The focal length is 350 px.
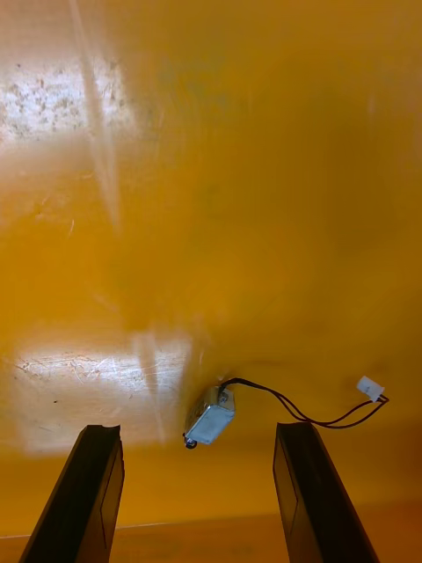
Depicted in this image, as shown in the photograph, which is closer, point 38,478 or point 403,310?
point 403,310

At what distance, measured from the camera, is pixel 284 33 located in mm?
89

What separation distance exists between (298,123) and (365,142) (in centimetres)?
2.1

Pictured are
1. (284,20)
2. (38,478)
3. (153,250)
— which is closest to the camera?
(284,20)

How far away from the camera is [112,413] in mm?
137

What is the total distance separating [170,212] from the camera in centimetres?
10.6

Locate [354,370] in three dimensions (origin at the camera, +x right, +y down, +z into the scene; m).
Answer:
(0.058, 0.037, 0.131)

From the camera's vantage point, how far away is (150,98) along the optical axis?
0.094 meters

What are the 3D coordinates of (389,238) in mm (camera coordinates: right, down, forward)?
(60, -11, 111)

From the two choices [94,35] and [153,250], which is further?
[153,250]

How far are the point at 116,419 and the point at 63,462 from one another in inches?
1.40

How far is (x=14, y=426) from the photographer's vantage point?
0.140m

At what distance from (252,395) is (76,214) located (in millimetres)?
93

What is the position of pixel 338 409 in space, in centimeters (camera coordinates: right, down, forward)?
(5.5, 5.5, 13.9)

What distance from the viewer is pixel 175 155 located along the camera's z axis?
10.0 centimetres

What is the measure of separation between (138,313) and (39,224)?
1.68 inches

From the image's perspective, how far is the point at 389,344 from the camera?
0.127 metres

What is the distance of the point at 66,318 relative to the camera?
0.120m

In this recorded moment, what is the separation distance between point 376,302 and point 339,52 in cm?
7.8

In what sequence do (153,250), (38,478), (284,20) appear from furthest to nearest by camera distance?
(38,478)
(153,250)
(284,20)

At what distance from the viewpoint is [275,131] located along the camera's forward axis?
9.8 centimetres

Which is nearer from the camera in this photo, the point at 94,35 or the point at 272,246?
the point at 94,35

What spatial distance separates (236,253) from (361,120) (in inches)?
2.06
